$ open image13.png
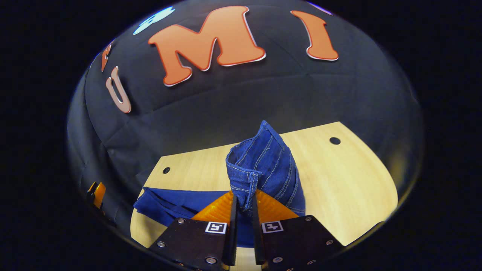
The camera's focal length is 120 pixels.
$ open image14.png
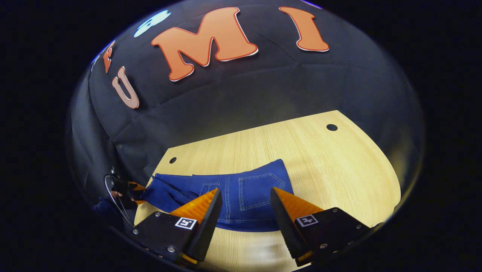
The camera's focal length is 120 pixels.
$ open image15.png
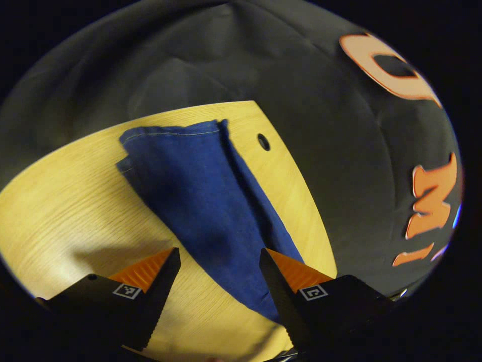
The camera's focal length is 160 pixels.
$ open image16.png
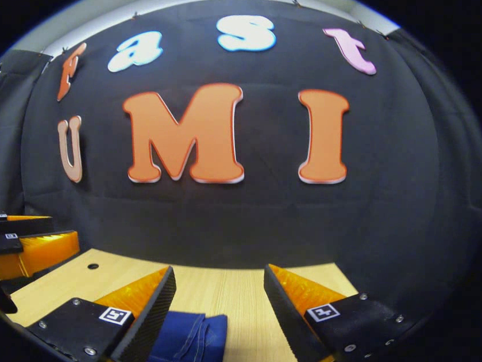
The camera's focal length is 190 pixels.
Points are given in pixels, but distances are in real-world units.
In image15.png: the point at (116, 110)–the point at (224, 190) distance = 0.602 m
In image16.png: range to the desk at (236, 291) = 0.472 m
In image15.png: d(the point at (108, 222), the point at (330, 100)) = 0.515 m
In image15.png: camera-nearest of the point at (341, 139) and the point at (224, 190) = the point at (224, 190)
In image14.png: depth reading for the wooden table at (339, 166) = 0.280 m
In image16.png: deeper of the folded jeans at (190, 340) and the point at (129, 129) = the point at (129, 129)
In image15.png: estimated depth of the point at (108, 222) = 0.105 m
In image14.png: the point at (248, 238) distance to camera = 0.228 m
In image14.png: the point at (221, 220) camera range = 0.265 m
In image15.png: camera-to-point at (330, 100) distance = 0.324 m
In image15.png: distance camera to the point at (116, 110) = 0.424 m
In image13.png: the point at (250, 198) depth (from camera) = 0.118 m
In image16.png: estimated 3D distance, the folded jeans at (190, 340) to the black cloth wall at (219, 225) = 0.372 m
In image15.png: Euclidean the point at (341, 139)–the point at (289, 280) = 0.451 m
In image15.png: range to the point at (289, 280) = 0.085 m
